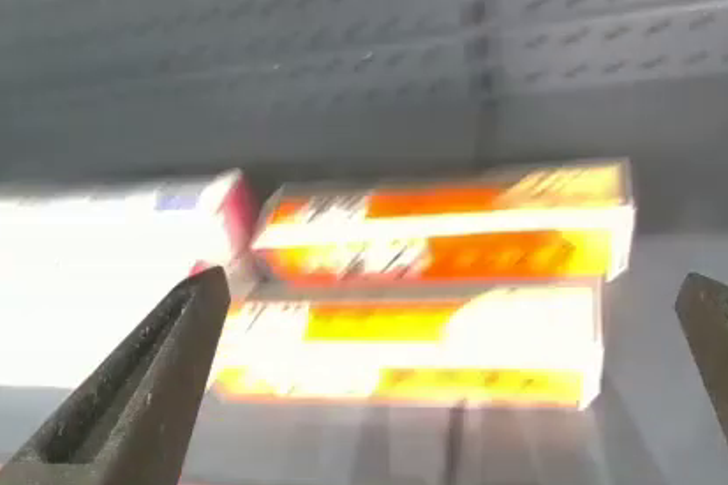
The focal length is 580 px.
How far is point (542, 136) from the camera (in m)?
0.374
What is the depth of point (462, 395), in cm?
27.7
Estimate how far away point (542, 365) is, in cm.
23.8
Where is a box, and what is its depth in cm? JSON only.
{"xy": [515, 224], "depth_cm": 28.2}
